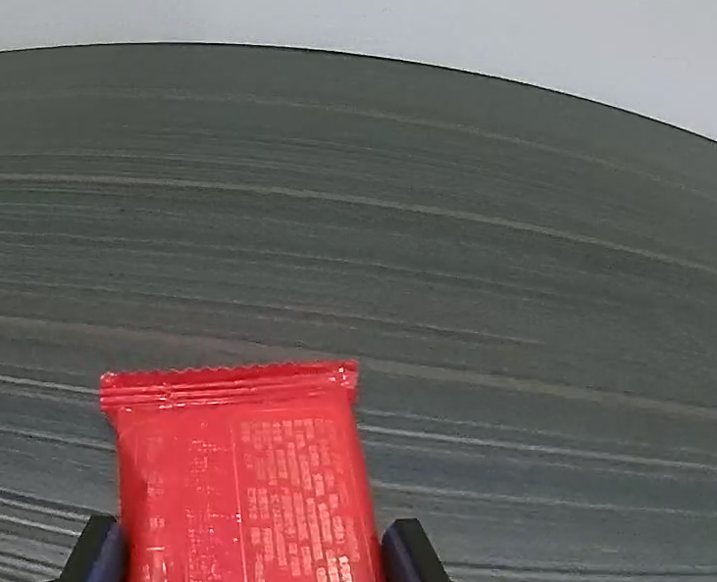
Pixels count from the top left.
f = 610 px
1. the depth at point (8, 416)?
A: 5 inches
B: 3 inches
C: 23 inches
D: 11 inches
A
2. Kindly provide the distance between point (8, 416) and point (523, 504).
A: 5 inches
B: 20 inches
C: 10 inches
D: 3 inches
A
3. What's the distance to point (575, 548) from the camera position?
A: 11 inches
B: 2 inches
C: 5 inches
C
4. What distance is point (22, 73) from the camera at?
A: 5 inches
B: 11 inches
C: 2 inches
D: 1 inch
B
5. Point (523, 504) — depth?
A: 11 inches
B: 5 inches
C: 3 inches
B
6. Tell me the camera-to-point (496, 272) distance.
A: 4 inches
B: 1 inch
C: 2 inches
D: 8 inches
D
